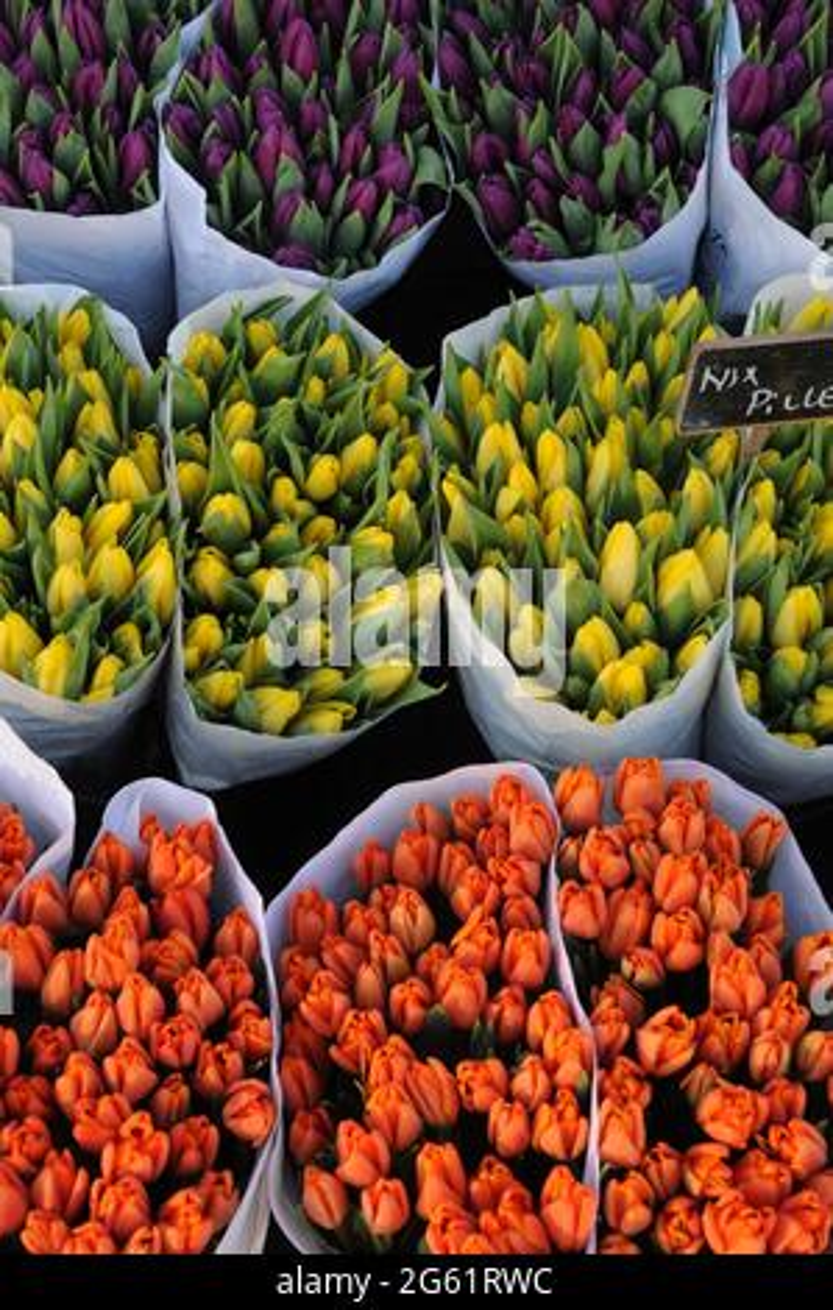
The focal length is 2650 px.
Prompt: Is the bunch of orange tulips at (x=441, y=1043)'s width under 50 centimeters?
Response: yes

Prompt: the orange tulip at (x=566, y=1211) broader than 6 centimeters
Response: no

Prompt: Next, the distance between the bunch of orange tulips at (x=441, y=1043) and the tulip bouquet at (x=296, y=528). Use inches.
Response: 18.9 inches

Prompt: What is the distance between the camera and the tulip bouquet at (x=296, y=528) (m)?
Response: 2.208 meters

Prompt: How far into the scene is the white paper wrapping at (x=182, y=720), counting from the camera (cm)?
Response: 219.4 centimeters

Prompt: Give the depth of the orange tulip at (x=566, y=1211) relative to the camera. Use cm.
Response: 183.7 centimeters

